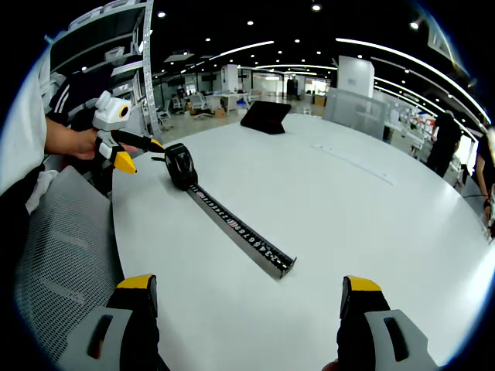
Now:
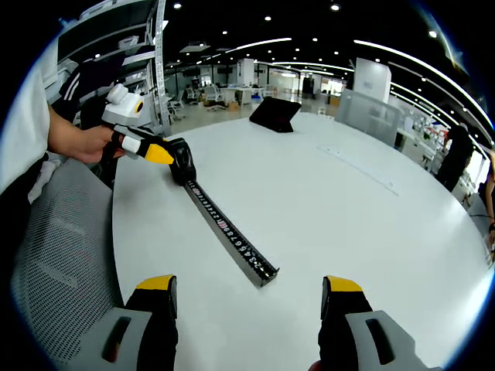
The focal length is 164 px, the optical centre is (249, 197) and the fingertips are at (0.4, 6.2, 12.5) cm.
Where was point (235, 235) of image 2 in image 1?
[247, 232]
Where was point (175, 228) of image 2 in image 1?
[184, 231]
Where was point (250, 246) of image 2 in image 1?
[264, 241]
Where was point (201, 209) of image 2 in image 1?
[208, 210]
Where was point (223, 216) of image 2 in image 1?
[232, 216]
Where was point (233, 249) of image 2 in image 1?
[248, 245]
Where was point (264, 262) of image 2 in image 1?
[280, 254]
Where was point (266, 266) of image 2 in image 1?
[282, 258]
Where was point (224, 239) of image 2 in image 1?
[237, 237]
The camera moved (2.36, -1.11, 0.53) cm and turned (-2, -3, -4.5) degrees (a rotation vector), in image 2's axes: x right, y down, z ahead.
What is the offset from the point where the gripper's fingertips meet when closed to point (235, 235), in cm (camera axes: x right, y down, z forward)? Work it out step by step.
Same point in image 1: (247, 232)
Lens distortion: small
With the camera's turn undone = (247, 232) rotated by (2, 3, 4.5) degrees = (253, 226)
Parallax in x = 253 − 235 = 18 px
Pixels from centre = 253 − 249 = 4 px
Depth = (focal length × move right − pixels from centre × move ahead) / parallax = (164 × 2.36 − 4 × 0.53) / 18 = (387.04 − 2.12) / 18 = 384.92 / 18 = 21.4 cm
Right of the camera ≈ -1.9 cm
Down from the camera ≈ 5.1 cm
From the fingertips = (right, down, depth) − fingertips = (-1.9, 5.1, 21.4) − (0.4, 6.2, 12.5) = (-2.3, -1.1, 8.9) cm
Between the fingers? no
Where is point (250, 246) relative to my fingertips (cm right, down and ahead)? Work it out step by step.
Same point in image 1: (264, 241)
Lens distortion: small
With the camera's turn undone = (264, 241) rotated by (2, 3, 4.5) degrees = (269, 237)
Parallax in x = 269 − 250 = 19 px
Pixels from centre = 269 − 249 = 20 px
Depth = (focal length × move right − pixels from centre × move ahead) / parallax = (164 × 2.36 − 20 × 0.53) / 19 = (387.04 − 10.6) / 19 = 376.44 / 19 = 19.8 cm
Right of the camera ≈ 0.2 cm
Down from the camera ≈ 6.1 cm
From the fingertips = (right, down, depth) − fingertips = (0.2, 6.1, 19.8) − (0.4, 6.2, 12.5) = (-0.2, -0.1, 7.3) cm
Between the fingers? no
